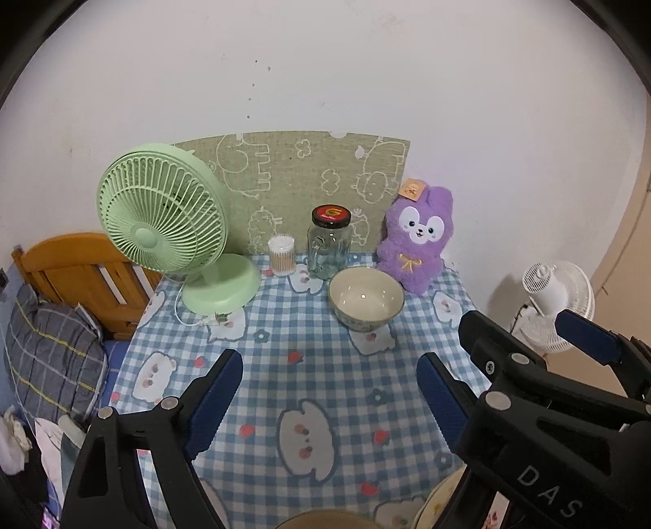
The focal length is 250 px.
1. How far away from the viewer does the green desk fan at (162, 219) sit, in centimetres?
It's 24.4 cm away.
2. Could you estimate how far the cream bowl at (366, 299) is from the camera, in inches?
It's 17.4 in away.
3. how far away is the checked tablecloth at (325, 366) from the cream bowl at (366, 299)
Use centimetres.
My estimate is 14.1 cm.
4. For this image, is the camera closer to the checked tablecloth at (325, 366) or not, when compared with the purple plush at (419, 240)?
yes
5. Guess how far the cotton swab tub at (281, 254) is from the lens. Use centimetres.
I'd say 47.9 cm.
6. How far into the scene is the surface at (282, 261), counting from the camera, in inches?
I'd say 19.5 in.
